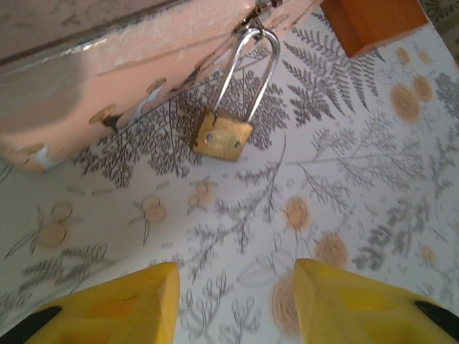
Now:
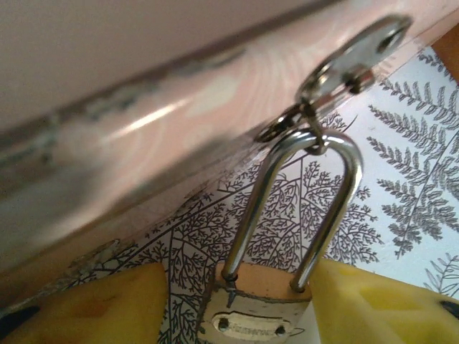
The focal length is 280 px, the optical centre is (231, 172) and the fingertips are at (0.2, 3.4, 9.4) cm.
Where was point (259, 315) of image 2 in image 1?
[228, 131]
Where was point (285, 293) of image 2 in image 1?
[241, 121]
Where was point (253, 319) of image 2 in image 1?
[225, 134]
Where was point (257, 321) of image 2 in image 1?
[227, 135]
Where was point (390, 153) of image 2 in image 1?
[295, 70]
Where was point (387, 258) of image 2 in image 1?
[292, 127]
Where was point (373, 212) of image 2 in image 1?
[284, 102]
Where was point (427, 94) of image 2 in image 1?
[318, 38]
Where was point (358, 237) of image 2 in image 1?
[276, 114]
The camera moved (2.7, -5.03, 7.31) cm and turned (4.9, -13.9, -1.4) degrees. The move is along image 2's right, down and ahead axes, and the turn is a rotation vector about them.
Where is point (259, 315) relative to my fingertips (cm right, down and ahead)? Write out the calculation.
Match in image 1: (228, 131)
Lens distortion: small
With the camera's turn undone = (228, 131) rotated by (-4.9, 13.9, 1.4) degrees = (298, 155)
Parallax in y = 155 − 315 = -160 px
Pixels from centre = 155 − 172 = -17 px
Depth = (focal length × move down − pixels from centre × move ahead) ÷ parallax = (280 × (-5.03) − (-17) × 7.31) ÷ (-160) = (-1408.4 − (-124.27)) ÷ (-160) = -1284.13 ÷ (-160) = 8.0 cm
Right of the camera = (x − centre x) × depth ÷ focal length = (259 − 231) × 8.0 ÷ 280 = 0.8 cm
Down from the camera = (y − centre y) × depth ÷ focal length = (315 − 172) × 8.0 ÷ 280 = 4.1 cm
Offset = (right, down, depth) − fingertips = (0.8, 4.1, 8.0) − (0.2, 3.4, 9.4) = (0.6, 0.7, -1.4) cm
Would the fingertips close on that exact spot? yes
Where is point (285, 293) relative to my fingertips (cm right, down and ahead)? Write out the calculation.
Match in image 1: (241, 121)
Lens distortion: small
With the camera's turn undone = (241, 121) rotated by (-4.9, 13.9, 1.4) degrees = (311, 145)
Parallax in y = 145 − 293 = -148 px
Pixels from centre = 145 − 172 = -27 px
Depth = (focal length × move down − pixels from centre × move ahead) ÷ parallax = (280 × (-5.03) − (-27) × 7.31) ÷ (-148) = (-1408.4 − (-197.37)) ÷ (-148) = -1211.03 ÷ (-148) = 8.2 cm
Right of the camera = (x − centre x) × depth ÷ focal length = (285 − 231) × 8.2 ÷ 280 = 1.6 cm
Down from the camera = (y − centre y) × depth ÷ focal length = (293 − 172) × 8.2 ÷ 280 = 3.5 cm
Offset = (right, down, depth) − fingertips = (1.6, 3.5, 8.2) − (0.2, 3.4, 9.4) = (1.4, 0.1, -1.2) cm
Would the fingertips close on that exact spot? yes
